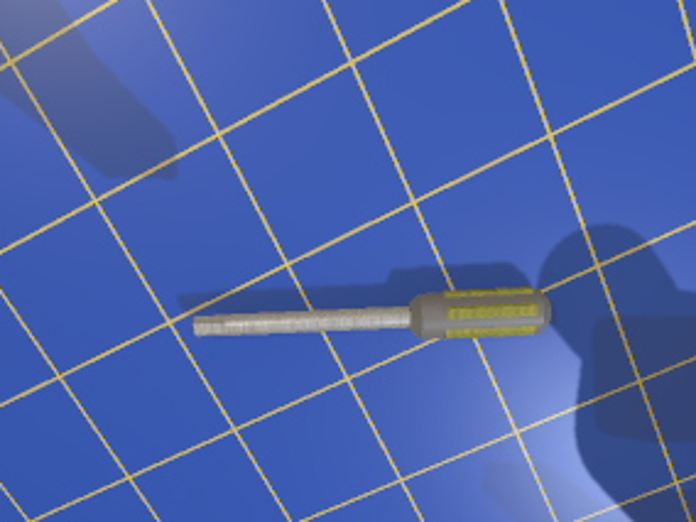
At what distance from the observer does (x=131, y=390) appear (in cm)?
18.4

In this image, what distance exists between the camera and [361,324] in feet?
0.558

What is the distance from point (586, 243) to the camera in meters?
0.177

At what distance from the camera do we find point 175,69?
16.5 cm

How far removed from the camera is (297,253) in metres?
0.176

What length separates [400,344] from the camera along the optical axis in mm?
182

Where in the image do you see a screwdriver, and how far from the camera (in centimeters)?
[420,317], 16.7 centimeters

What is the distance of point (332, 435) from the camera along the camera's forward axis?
0.188 metres
